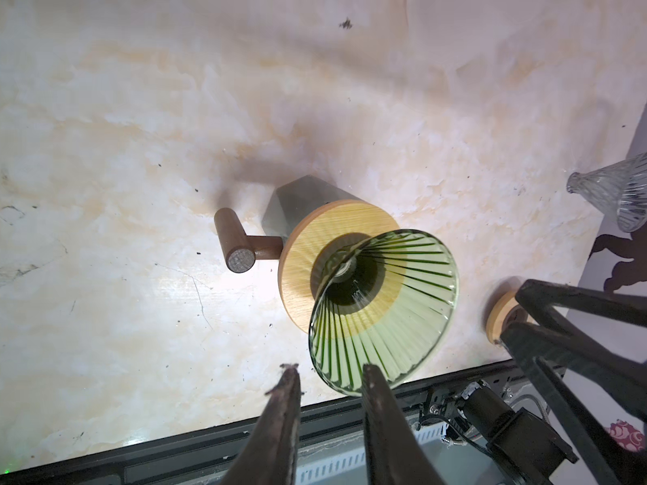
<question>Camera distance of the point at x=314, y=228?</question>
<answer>It's roughly 0.176 m from the lens.</answer>
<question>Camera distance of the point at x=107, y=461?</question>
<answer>It's roughly 0.299 m from the lens.</answer>
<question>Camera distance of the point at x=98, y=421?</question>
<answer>It's roughly 0.275 m from the lens.</answer>
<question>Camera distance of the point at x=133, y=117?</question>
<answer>It's roughly 0.210 m from the lens.</answer>
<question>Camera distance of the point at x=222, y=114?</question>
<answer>It's roughly 0.230 m from the lens.</answer>
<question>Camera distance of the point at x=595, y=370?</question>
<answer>It's roughly 0.104 m from the lens.</answer>
